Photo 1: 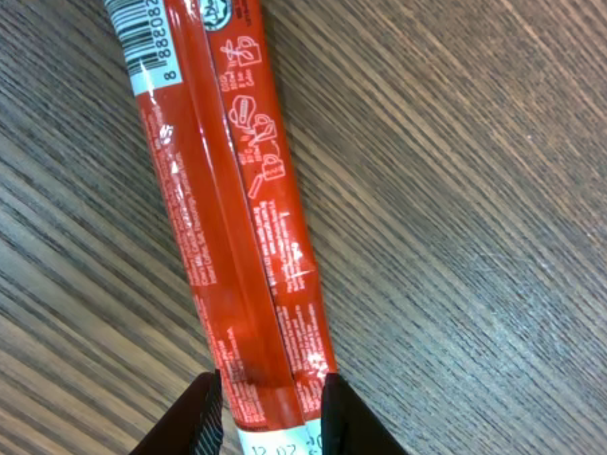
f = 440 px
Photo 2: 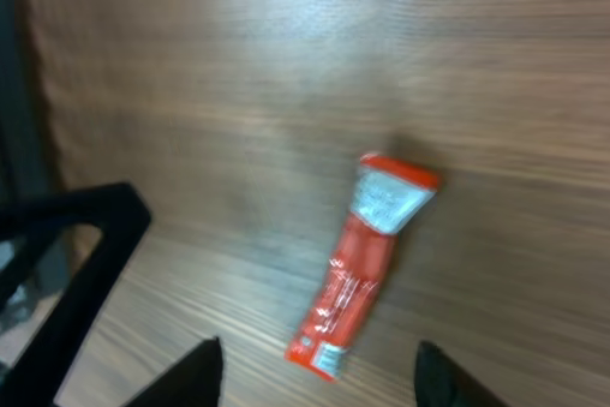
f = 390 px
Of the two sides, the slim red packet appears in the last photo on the right.
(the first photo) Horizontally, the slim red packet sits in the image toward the left.
